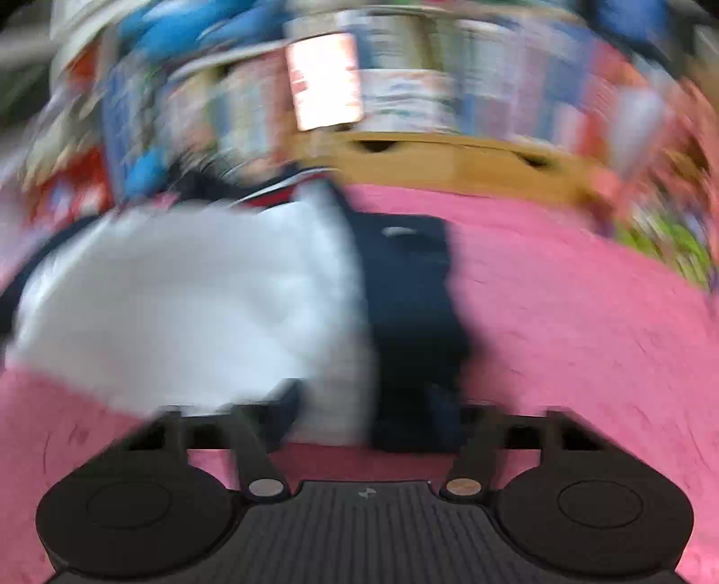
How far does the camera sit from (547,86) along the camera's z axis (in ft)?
1.200

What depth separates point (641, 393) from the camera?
6.93 inches

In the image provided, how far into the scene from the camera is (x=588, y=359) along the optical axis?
0.682 ft

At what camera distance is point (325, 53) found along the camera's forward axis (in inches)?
15.68

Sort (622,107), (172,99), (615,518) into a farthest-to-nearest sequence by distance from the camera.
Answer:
(172,99)
(622,107)
(615,518)

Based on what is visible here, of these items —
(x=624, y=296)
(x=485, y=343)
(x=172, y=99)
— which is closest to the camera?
(x=485, y=343)

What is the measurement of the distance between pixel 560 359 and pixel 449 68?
1.439 feet

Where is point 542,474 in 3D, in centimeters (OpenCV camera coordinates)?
(3.5, 3.3, 5.5)

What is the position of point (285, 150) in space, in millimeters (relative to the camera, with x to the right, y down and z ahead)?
(-121, -241, 460)

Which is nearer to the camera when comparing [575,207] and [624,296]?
[624,296]

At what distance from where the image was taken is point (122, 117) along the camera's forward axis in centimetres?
40.2

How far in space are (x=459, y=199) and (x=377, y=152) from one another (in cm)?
13.3

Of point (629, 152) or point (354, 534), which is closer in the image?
point (354, 534)

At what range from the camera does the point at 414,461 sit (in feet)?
0.461

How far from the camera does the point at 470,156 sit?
420mm

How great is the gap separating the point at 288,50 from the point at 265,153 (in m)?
0.176

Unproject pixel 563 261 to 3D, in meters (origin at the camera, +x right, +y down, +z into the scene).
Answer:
(0.215, -0.054, 0.322)

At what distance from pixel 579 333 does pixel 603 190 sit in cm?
23.7

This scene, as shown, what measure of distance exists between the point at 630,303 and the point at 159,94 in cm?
72.1

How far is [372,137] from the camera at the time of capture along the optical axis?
16.79 inches

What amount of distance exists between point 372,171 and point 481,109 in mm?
186

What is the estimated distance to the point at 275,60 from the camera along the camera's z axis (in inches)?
15.40

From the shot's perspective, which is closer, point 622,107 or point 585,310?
point 585,310
